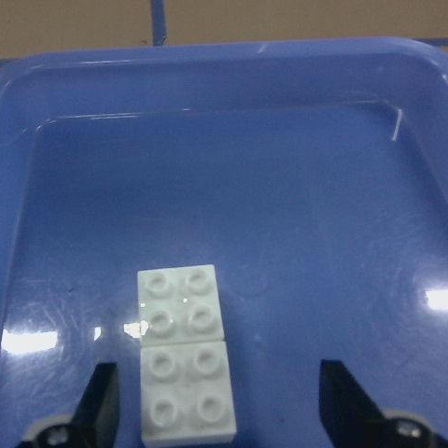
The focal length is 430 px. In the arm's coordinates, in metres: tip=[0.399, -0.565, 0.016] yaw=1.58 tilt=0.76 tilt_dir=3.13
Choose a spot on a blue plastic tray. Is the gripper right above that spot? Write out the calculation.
Blue plastic tray: at (313, 168)
Where the gripper would land: (217, 380)
Error right in the picture ≈ 0.059 m
Error up in the picture ≈ 0.115 m
Picture right, in the arm's axes = (cos(yaw), sin(yaw)) = (cos(1.58), sin(1.58)) = (-0.009, 1.000)
Picture up, in the arm's axes = (-sin(yaw), cos(yaw)) = (-1.000, -0.009)
Move = error right × picture right + error up × picture up = 0.059 × (-0.009, 1.000) + 0.115 × (-1.000, -0.009) = (-0.116, 0.058) m
Goal = tip + move = (0.399, -0.565) + (-0.116, 0.058) = (0.283, -0.507) m
Distance to move = √((-0.116)² + 0.058²) = 0.130 m
Lined up (within 0.02 m)? 0.130 ≥ 0.02, so no
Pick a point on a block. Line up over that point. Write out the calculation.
Block: at (187, 400)
Where the gripper would land: (217, 380)
Error right in the picture ≈ -0.012 m
Error up in the picture ≈ -0.008 m
Picture right, in the arm's axes = (cos(yaw), sin(yaw)) = (cos(1.58), sin(1.58)) = (-0.009, 1.000)
Picture up, in the arm's axes = (-sin(yaw), cos(yaw)) = (-1.000, -0.009)
Move = error right × picture right + error up × picture up = -0.012 × (-0.009, 1.000) + (-0.008) × (-1.000, -0.009) = (0.008, -0.012) m
Goal = tip + move = (0.399, -0.565) + (0.008, -0.012) = (0.407, -0.577) m
Distance to move = √(0.008² + (-0.012)²) = 0.014 m
Lined up before moving (within 0.02 m)? 0.014 < 0.02, so yes
